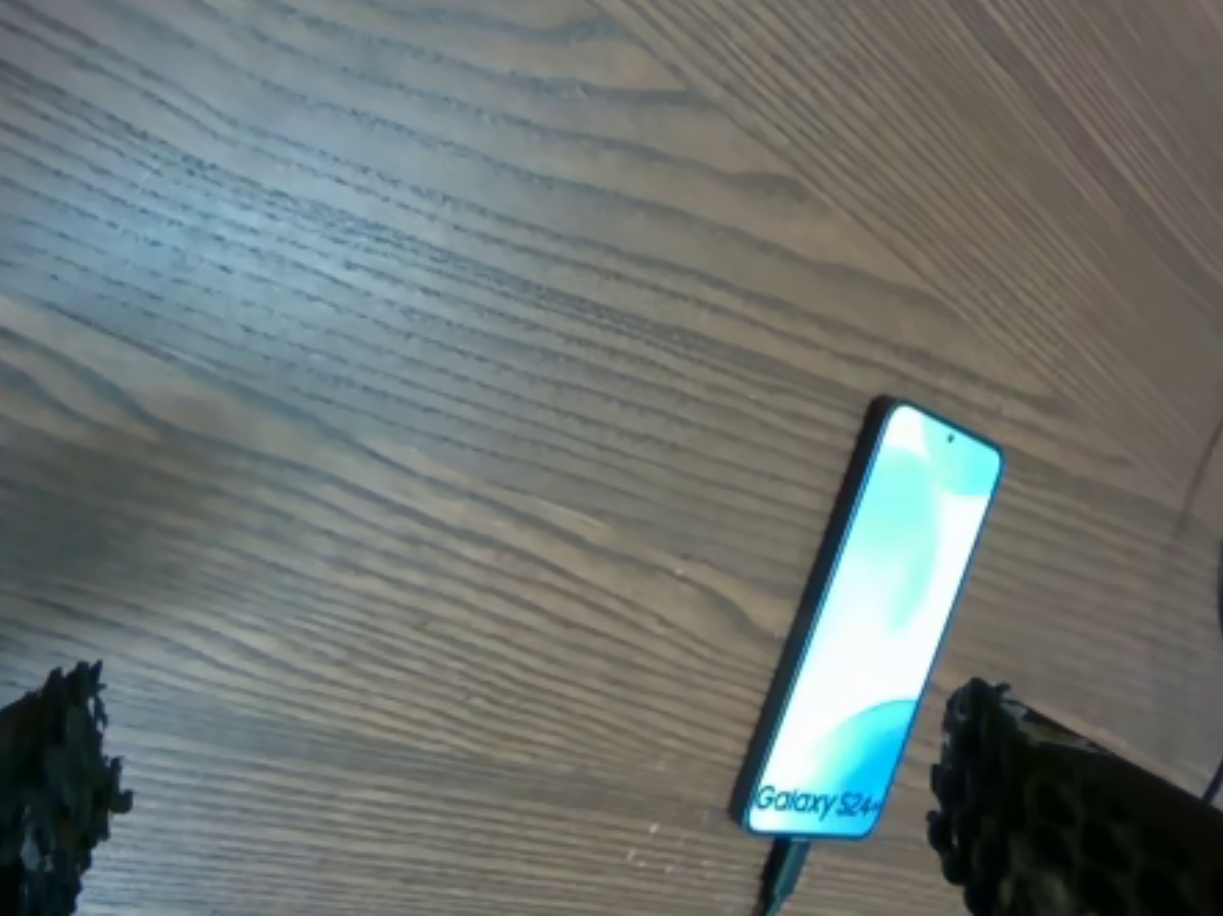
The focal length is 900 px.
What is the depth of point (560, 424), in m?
0.243
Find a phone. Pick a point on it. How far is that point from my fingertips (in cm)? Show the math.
Where the fingertips would meet: at (524, 738), depth ≈ 9.5 cm
Phone: at (922, 482), depth ≈ 31.5 cm
Ahead = object depth - fingertip depth = 31.5 - 9.5 = 22.0 cm
Right of the fingertips ≈ 13.8 cm
Down from the fingertips ≈ -1.2 cm
Distance = √(ahead² + right² + down²) = √(22.0² + 13.8² + (-1.2)²) = 26.0 cm
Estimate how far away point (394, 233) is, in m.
0.209
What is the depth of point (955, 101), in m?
0.302
